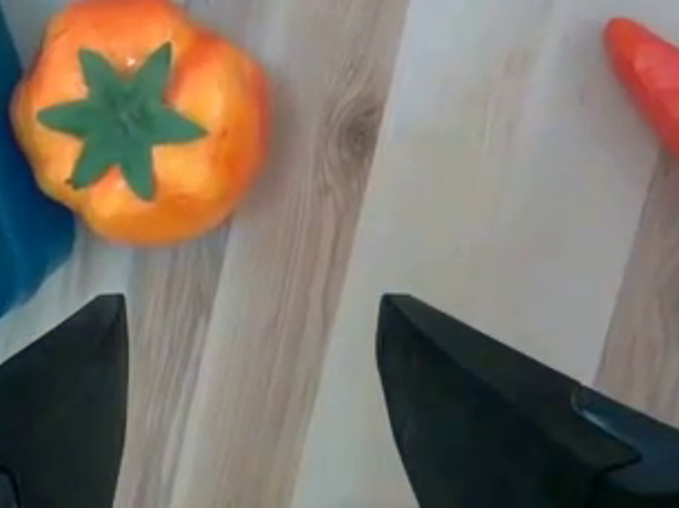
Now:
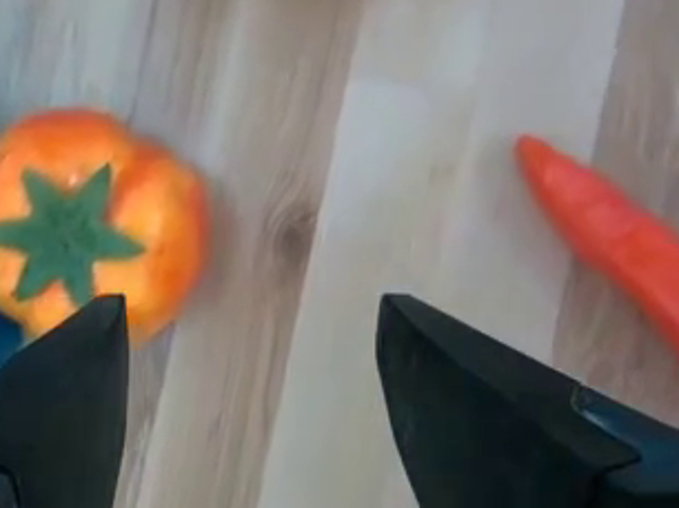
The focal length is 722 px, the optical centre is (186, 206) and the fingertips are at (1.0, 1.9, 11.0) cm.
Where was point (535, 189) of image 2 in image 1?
[624, 76]
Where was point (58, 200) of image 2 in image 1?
[116, 82]
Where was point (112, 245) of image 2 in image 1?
[172, 127]
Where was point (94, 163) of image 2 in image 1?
[152, 42]
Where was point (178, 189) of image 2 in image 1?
[239, 73]
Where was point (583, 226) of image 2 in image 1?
[675, 115]
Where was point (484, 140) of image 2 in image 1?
[569, 24]
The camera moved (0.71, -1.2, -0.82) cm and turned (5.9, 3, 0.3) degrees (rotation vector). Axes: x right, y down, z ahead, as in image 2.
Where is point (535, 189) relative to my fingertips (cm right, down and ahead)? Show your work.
In image 1: (624, 76)
Lens distortion: small
With the camera's turn undone = (624, 76) rotated by (-5.9, -3, -0.3) degrees = (568, 152)
Shift in y = 152 - 189 = -37 px
Pixels from centre = 152 - 206 = -54 px
Depth = (focal length · move down - pixels from centre · move ahead) / shift = (722 · (-1.2) - (-54) · (-0.82)) / (-37) = (-866.4 - 44.28) / (-37) = -910.68 / (-37) = 24.6 cm
Right of the camera = (x - centre x) · depth / focal length = (535 - 186) · 24.6 / 722 = 11.9 cm
Down from the camera = (y - centre y) · depth / focal length = (189 - 206) · 24.6 / 722 = -0.6 cm
Offset = (right, down, depth) - fingertips = (11.9, -0.6, 24.6) - (1.0, 1.9, 11.0) = (10.9, -2.5, 13.6) cm
Between the fingers? no
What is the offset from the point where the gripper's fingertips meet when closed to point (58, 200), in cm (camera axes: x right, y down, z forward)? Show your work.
In image 1: (116, 82)
Lens distortion: small
With the camera's turn undone = (116, 82) rotated by (-5.9, -3, -0.3) degrees = (78, 157)
Shift in y = 157 - 200 = -43 px
Pixels from centre = 157 - 206 = -49 px
Depth = (focal length · move down - pixels from centre · move ahead) / shift = (722 · (-1.2) - (-49) · (-0.82)) / (-43) = (-866.4 - 40.18) / (-43) = -906.58 / (-43) = 21.1 cm
Right of the camera = (x - centre x) · depth / focal length = (58 - 186) · 21.1 / 722 = -3.7 cm
Down from the camera = (y - centre y) · depth / focal length = (200 - 206) · 21.1 / 722 = -0.2 cm
Offset = (right, down, depth) - fingertips = (-3.7, -0.2, 21.1) - (1.0, 1.9, 11.0) = (-4.7, -2.1, 10.1) cm
Between the fingers? no
